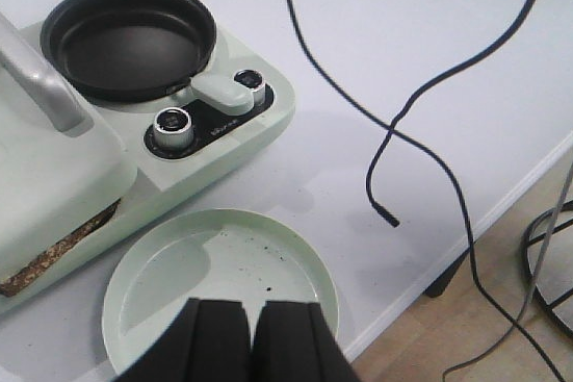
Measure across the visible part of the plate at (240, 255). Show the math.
True size: about 18.0 cm
Edges: (104, 302), (321, 261)
Size in the image = sqrt((321 - 104)^2 + (302 - 261)^2) = 221 px
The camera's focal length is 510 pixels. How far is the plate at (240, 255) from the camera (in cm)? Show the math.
Depth = focal length * true size / size in the image = 510 * 18.0 / 221 = 41.5 cm
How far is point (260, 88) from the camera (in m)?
0.460
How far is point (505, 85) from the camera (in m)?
0.595
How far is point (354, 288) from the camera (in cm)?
44.0
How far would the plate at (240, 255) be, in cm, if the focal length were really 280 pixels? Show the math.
Depth = focal length * true size / size in the image = 280 * 18.0 / 221 = 22.8 cm
